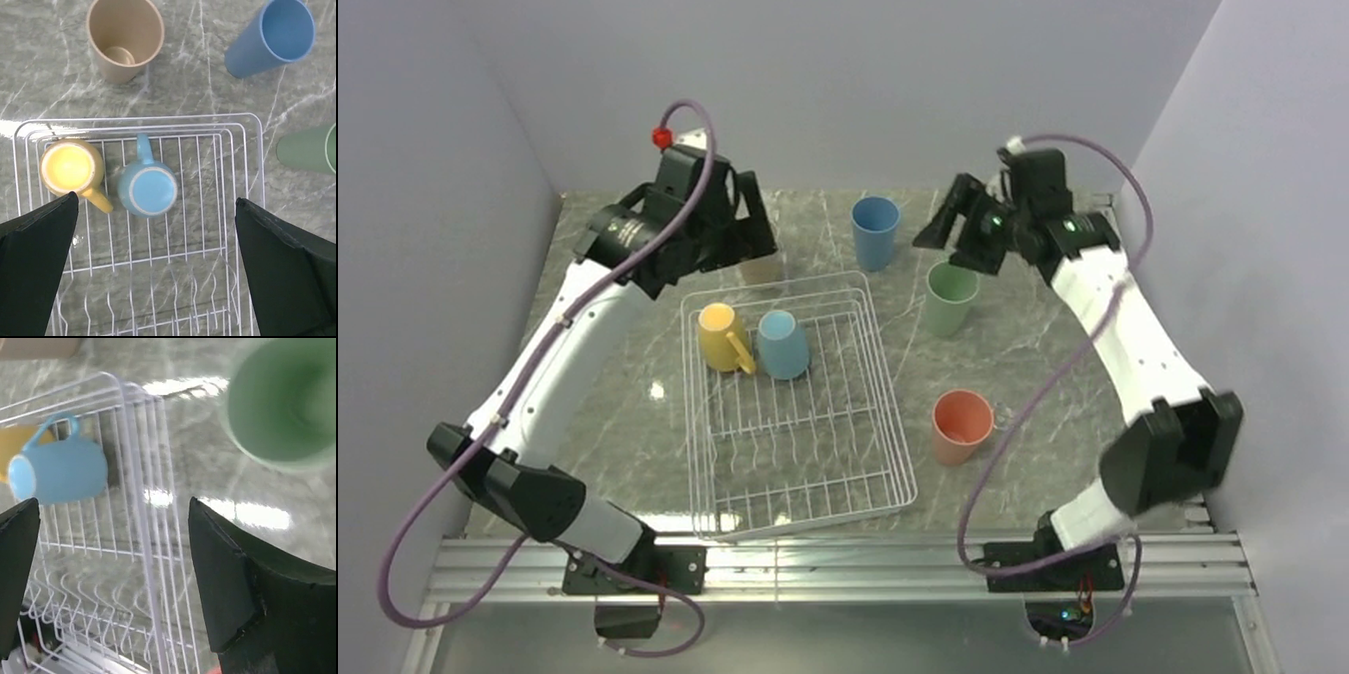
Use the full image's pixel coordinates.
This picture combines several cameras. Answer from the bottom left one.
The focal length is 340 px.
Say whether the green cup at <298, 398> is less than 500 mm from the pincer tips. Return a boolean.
true

